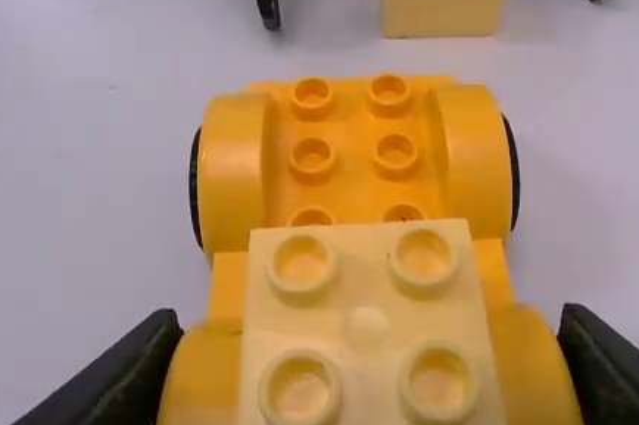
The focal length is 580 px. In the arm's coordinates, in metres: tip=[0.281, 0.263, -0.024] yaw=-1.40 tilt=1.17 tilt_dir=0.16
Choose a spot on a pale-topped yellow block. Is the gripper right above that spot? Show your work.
Pale-topped yellow block: pixel (370, 380)
Going straight down, the gripper lands at: (374, 341)
Offset right in the image ≈ -0.001 m
Offset up in the image ≈ -0.013 m
Image right, in the arm's axes = (cos(yaw), sin(yaw)) = (cos(-1.40), sin(-1.40)) = (0.170, -0.985)
Image up, in the arm's axes = (-sin(yaw), cos(yaw)) = (0.985, 0.170)
Move = offset right × image right + offset up × image up = -0.001 × (0.170, -0.985) + (-0.013) × (0.985, 0.170) = (-0.013, -0.001) m
New position = tip + move = (0.281, 0.263) + (-0.013, -0.001) = (0.268, 0.262) m
Distance to move = √((-0.013)² + (-0.001)²) = 0.013 m
Lined up (within 0.02 m)? 0.013 < 0.02, so yes
